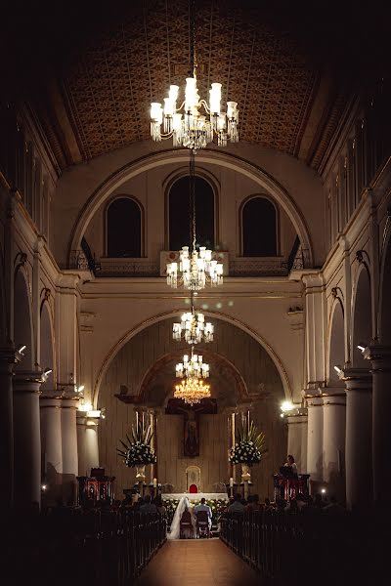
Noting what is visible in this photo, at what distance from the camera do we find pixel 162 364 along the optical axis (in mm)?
33125

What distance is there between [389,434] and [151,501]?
959 centimetres

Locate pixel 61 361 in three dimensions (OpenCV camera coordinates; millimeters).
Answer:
(-3306, 1695, 27453)

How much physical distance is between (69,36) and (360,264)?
7113mm

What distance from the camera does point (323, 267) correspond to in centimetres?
2694

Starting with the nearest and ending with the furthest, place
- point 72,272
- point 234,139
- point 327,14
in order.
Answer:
1. point 234,139
2. point 327,14
3. point 72,272

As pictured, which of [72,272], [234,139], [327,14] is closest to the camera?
[234,139]

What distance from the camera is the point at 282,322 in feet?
103

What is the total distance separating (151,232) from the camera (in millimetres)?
31875

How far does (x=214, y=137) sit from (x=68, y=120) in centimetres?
438

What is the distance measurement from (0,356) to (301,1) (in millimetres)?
8343

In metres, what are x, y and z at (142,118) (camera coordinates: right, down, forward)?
(-1.27, -4.17, 26.66)

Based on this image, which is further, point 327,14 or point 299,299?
point 299,299

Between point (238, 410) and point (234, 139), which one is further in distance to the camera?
point (238, 410)

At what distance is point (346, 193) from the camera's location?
24391mm

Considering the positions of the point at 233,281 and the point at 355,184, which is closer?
the point at 355,184

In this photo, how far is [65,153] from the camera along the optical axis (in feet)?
88.8

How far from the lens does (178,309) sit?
1238 inches

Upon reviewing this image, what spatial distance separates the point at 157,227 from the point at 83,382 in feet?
16.2

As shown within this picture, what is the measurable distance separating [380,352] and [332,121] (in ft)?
23.2

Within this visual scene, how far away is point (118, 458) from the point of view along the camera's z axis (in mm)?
32969

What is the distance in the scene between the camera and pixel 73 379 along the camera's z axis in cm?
2736

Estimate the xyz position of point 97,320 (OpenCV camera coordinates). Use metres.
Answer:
(-2.74, 0.78, 31.17)
